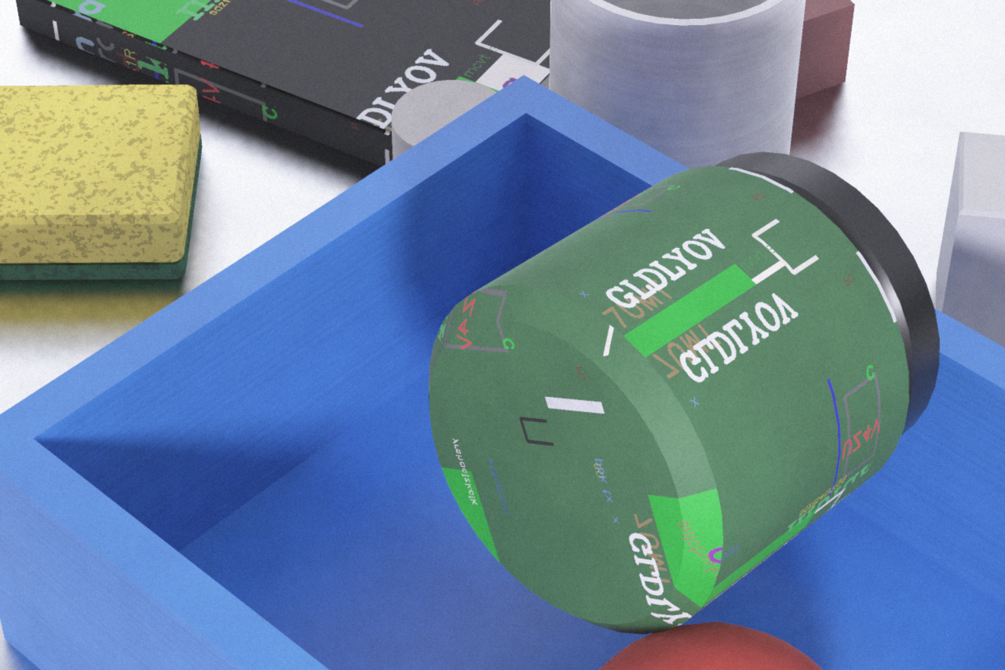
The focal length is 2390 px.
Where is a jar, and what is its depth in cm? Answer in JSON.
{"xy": [681, 387], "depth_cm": 51.2}
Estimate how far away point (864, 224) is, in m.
0.563
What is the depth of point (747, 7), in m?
0.749
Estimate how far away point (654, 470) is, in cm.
51.6
